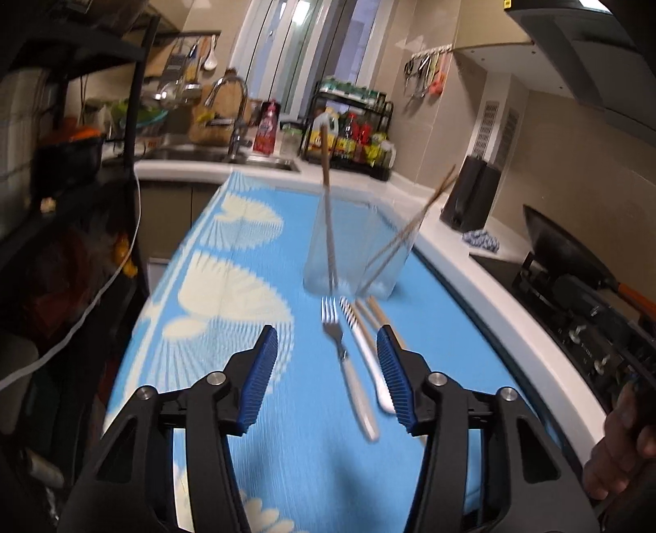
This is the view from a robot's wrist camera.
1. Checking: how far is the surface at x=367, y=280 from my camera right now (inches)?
14.8 inches
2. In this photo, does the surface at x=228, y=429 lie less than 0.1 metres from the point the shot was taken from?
yep
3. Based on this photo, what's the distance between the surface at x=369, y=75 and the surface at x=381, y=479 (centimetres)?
158.8 centimetres
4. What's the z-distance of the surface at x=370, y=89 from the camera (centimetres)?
101.4 centimetres
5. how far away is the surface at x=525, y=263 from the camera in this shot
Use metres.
0.556 metres
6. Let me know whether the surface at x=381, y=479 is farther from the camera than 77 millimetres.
yep
